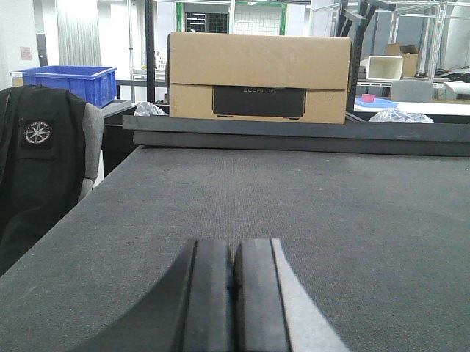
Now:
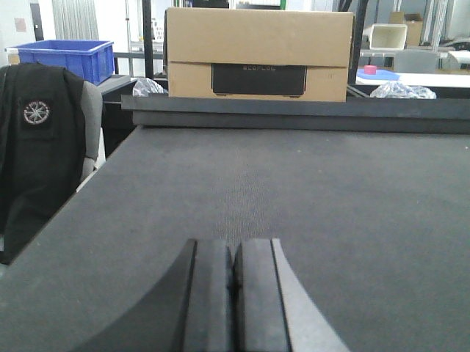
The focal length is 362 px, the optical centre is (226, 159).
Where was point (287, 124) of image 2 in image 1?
[287, 145]
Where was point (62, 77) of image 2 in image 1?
[65, 98]
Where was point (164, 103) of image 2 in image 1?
[165, 123]
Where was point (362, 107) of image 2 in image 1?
[361, 129]
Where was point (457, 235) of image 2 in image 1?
[462, 251]
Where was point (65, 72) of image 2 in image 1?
[68, 94]
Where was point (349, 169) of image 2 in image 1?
[350, 187]
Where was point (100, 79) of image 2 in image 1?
[103, 103]
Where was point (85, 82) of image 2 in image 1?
[87, 104]
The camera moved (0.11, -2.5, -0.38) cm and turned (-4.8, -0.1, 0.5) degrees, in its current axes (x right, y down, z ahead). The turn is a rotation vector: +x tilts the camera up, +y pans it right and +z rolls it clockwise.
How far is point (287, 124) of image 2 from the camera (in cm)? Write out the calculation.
In image 1: (287, 145)
Lens distortion: small
With the camera's turn undone = (287, 145) rotated by (4.8, 0.1, -0.5) degrees = (288, 114)
Disparity in y = 114 - 124 = -10 px
Pixels from centre = 114 - 159 = -45 px
Depth = (focal length * move down - pixels from centre * move ahead) / disparity = (362 * (-2.5) - (-45) * (-0.38)) / (-10) = (-905 - 17.1) / (-10) = -922.1 / (-10) = 92.2 cm
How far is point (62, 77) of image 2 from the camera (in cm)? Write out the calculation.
In image 1: (65, 98)
Lens distortion: small
With the camera's turn undone = (65, 98) rotated by (4.8, 0.1, -0.5) degrees = (62, 68)
Disparity in y = 68 - 77 = -9 px, too small to triangulate
Estimated depth: about 104.2 cm
